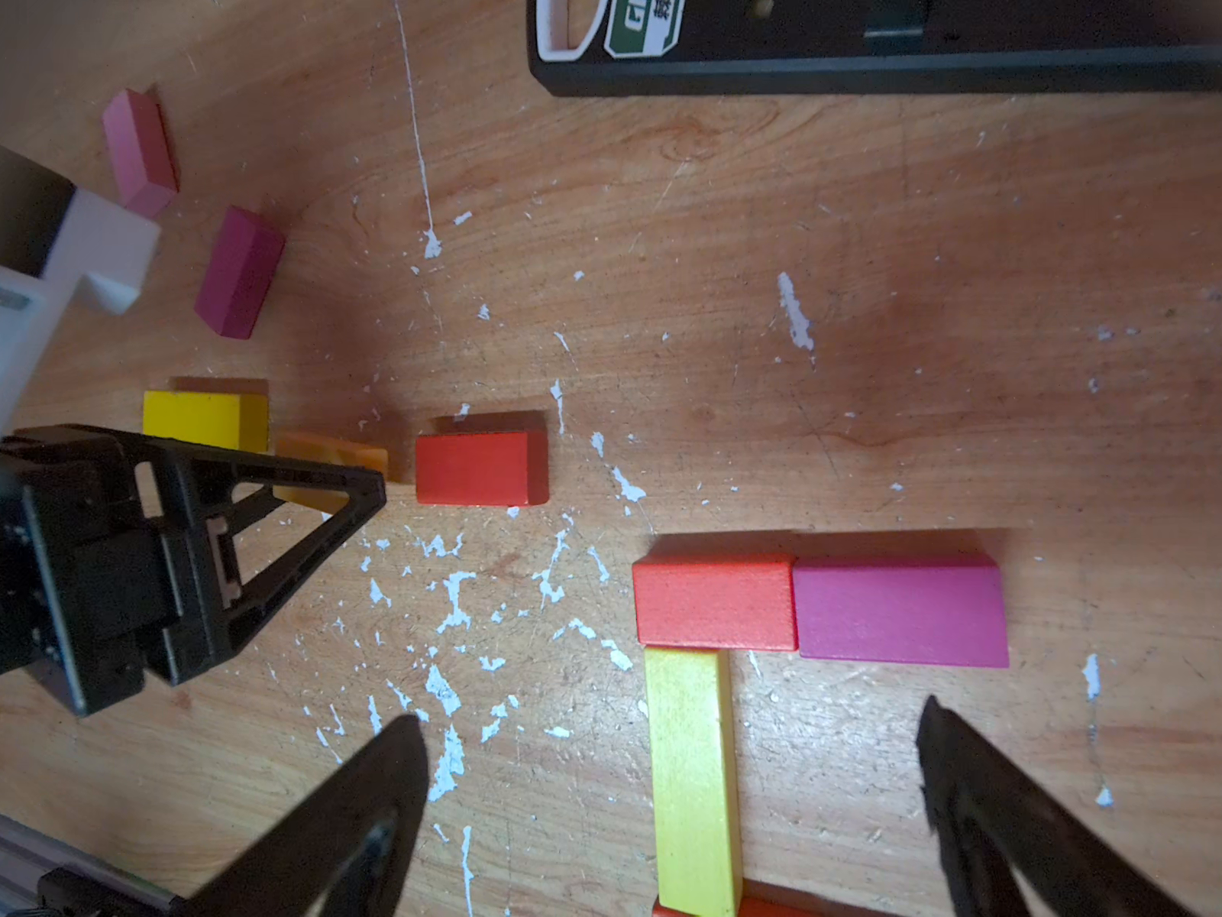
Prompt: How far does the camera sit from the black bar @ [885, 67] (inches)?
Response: 6.4 inches.

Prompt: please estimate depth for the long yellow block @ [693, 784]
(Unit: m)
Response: 0.186 metres.

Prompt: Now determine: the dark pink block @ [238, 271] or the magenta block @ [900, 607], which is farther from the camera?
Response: The dark pink block.

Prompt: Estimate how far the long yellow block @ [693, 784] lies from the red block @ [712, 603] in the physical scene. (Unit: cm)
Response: 6.3 centimetres.

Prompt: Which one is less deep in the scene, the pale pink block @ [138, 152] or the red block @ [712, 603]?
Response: The red block.

